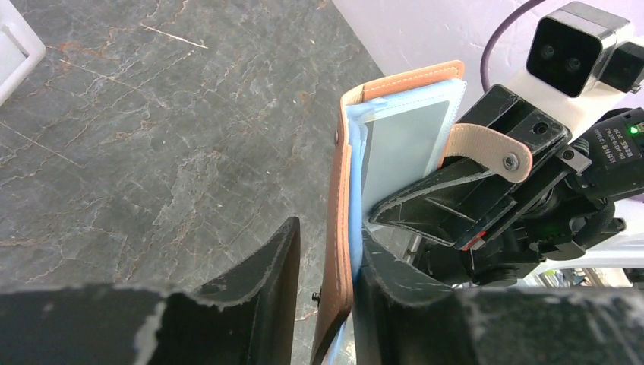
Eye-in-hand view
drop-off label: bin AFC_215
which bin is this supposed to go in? it should go in bin AFC_215.
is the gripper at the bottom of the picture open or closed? it's partly open, with the item sitting between its two fingers.
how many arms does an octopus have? an octopus has eight arms.
Which sits closer to the camera, point <67, 255> or point <345, 137>, in this frame? point <345, 137>
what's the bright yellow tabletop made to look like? it's dark grey, not yellow, with a marble look
What's the range from the camera to the spot near <403, 141>, in cm? 16.1 centimetres
Tell me how far into the scene point <310, 271> sits, measured from the camera. (in cm) 35.3 centimetres
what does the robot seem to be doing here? handling a brown wallet-like case with two grippers
Which one's nearer, point <464, 23> or the brown cover near <343, 190>? the brown cover near <343, 190>
